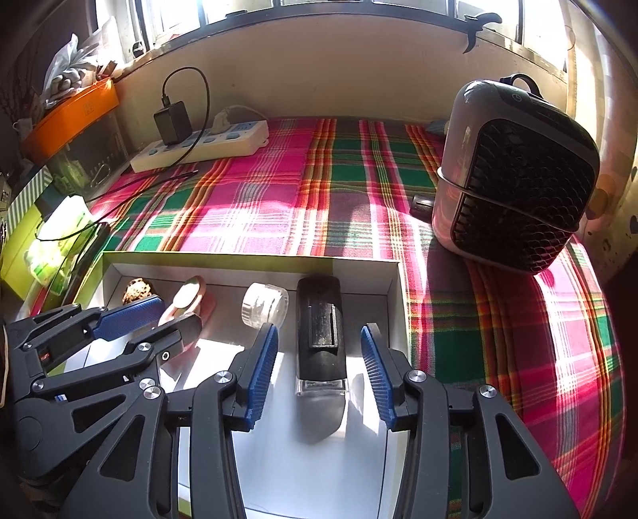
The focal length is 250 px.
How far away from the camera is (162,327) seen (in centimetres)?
11.0

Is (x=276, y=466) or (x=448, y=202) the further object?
(x=448, y=202)

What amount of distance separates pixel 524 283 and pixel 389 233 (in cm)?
13.0

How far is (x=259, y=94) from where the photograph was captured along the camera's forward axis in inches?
13.53

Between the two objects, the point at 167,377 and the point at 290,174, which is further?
the point at 290,174

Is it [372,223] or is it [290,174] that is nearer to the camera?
[372,223]

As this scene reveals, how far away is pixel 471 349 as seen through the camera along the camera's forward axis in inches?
5.02

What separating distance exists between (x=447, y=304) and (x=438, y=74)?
1.213 ft

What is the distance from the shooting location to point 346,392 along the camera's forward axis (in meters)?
0.119

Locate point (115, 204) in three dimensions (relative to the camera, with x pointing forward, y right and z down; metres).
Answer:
(0.273, -0.312, -0.097)

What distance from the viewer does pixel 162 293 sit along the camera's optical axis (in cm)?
16.7

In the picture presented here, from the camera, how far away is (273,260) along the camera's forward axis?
0.141 m

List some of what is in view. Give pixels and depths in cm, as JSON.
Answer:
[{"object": "black grille", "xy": [514, 191], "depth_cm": 10.6}]

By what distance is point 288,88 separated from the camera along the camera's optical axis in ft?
1.094

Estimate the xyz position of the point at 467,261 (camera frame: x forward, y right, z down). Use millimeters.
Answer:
(168, 118, -5)

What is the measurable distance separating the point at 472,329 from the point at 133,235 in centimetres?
33.1

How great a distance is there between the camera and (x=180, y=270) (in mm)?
160

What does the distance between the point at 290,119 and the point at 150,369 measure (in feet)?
1.352
